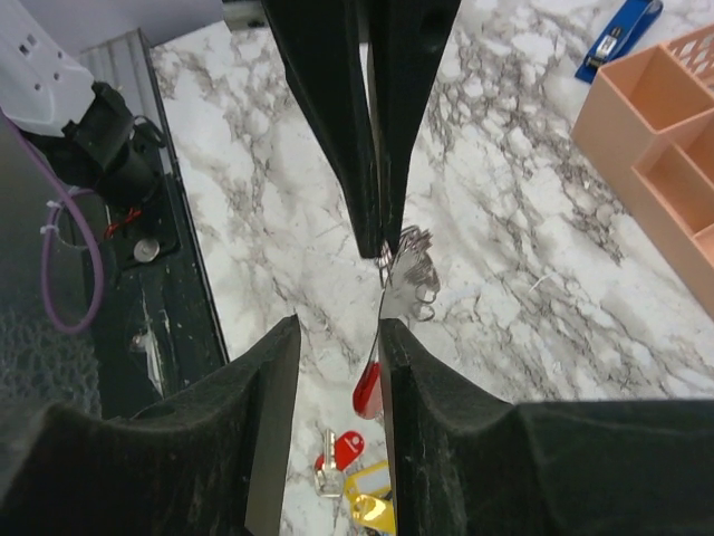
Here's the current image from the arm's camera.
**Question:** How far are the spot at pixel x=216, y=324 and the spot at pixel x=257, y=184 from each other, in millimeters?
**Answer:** Estimated: 165 mm.

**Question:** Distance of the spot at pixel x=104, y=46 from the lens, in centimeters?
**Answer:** That's 63.9 cm.

